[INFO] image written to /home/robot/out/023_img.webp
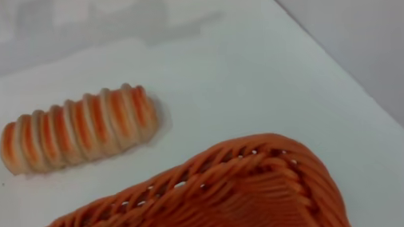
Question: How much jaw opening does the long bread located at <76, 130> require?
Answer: 58mm

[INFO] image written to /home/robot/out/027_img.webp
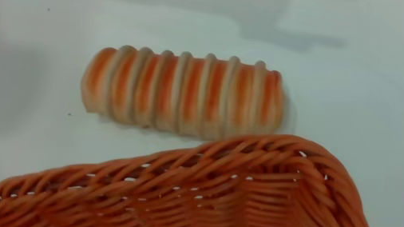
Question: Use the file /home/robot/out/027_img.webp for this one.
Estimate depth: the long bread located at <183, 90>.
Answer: 312mm

